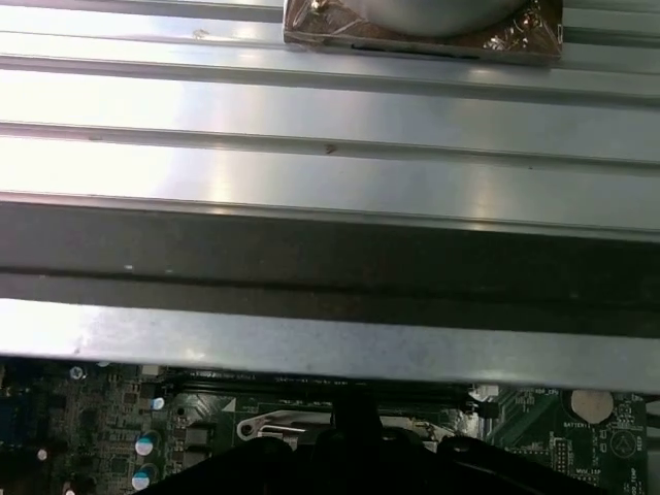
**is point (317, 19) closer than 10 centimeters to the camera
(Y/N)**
N

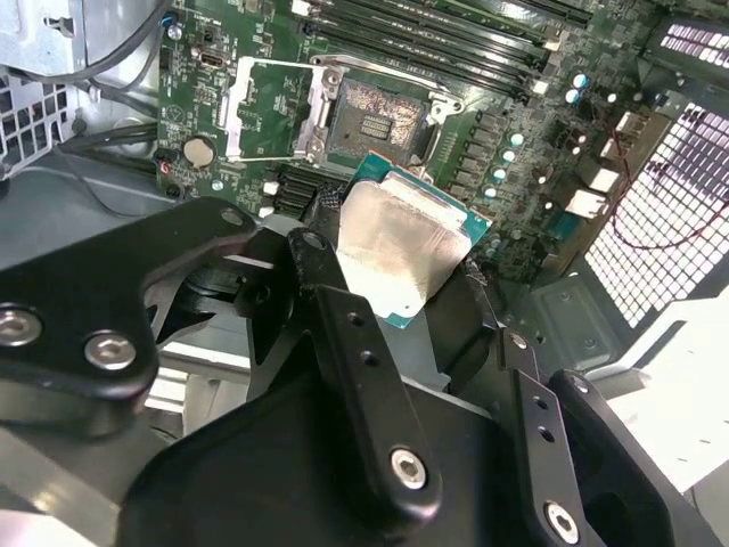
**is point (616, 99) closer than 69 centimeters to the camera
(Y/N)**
Y

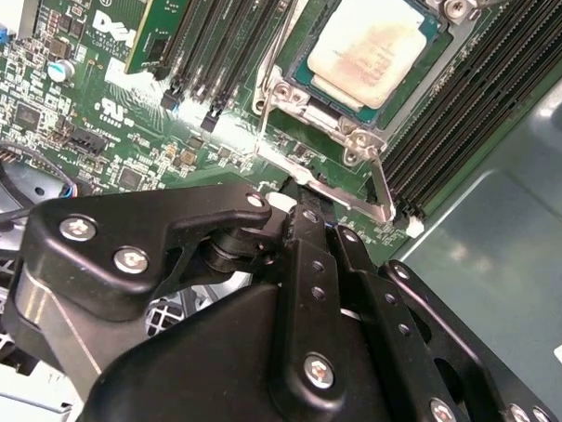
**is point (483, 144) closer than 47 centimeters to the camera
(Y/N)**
Y

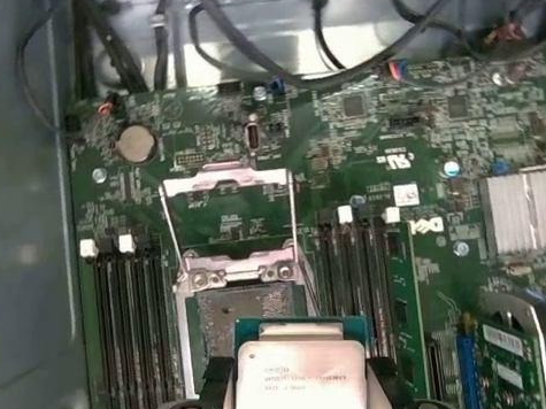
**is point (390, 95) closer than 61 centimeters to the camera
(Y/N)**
Y

